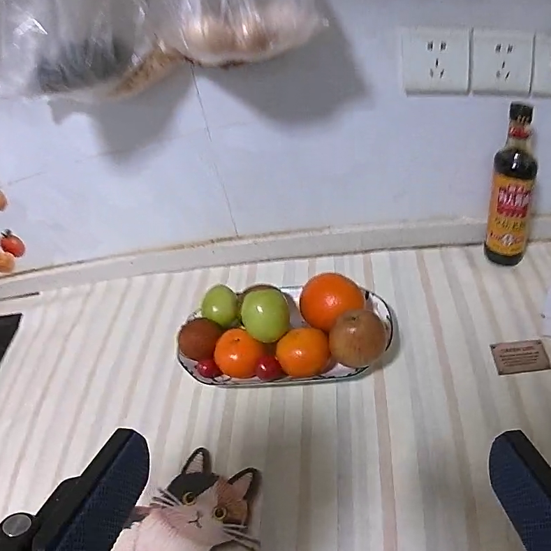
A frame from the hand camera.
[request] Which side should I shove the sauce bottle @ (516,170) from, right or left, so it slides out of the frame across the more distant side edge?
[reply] right
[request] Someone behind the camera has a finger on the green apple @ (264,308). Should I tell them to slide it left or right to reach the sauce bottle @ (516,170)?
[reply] right
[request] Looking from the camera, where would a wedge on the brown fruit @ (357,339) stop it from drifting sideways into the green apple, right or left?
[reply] left
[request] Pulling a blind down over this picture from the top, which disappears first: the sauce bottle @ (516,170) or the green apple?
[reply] the sauce bottle
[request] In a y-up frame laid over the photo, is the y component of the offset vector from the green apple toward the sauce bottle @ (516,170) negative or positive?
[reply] positive
